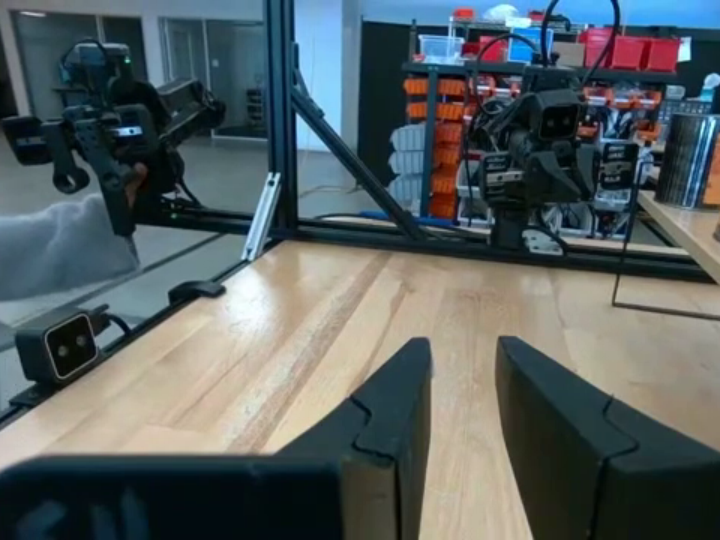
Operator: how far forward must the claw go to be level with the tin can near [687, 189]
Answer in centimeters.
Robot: 36.9 centimeters
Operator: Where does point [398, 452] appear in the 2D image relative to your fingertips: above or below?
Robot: below
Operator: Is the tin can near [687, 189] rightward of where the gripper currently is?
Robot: yep
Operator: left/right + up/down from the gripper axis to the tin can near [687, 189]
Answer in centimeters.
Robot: right: 25.5 centimeters, down: 3.4 centimeters
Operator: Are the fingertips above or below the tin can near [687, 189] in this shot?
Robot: below
